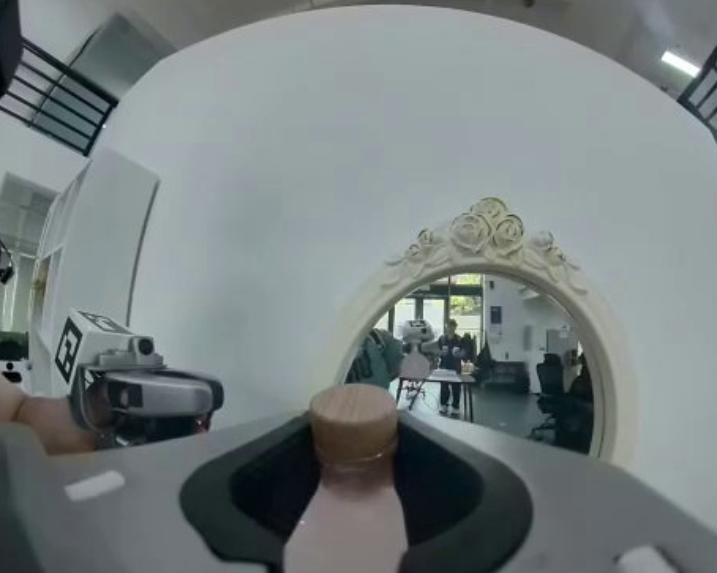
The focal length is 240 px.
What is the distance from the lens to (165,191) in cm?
62.5

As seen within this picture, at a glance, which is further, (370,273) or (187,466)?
(370,273)

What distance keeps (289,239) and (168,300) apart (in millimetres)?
390

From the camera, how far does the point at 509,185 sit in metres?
0.315

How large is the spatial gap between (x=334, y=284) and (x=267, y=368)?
0.189m

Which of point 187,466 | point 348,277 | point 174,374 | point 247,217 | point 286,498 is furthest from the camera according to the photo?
point 247,217

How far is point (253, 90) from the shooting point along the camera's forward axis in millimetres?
577

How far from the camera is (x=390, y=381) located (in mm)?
353

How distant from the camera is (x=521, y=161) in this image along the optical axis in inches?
12.63

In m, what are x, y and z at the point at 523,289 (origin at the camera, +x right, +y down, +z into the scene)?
(0.247, 0.004, 0.317)

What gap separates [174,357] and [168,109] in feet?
3.765

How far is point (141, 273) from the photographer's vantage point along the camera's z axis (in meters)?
0.591

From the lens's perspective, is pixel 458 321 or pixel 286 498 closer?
pixel 286 498

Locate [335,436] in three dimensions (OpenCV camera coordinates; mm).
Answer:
(-9, 59, 84)

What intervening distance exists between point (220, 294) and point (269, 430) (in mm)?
448

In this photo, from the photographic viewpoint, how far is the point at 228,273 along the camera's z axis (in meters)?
0.452

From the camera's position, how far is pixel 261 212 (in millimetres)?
452

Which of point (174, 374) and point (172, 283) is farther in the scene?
point (172, 283)

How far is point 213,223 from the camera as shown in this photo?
49.7cm

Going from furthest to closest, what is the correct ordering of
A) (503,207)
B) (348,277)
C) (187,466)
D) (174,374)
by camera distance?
(348,277) → (503,207) → (174,374) → (187,466)

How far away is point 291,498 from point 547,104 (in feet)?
2.130

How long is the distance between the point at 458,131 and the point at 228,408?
0.672m

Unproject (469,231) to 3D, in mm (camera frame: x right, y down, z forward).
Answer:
(146, -73, 295)
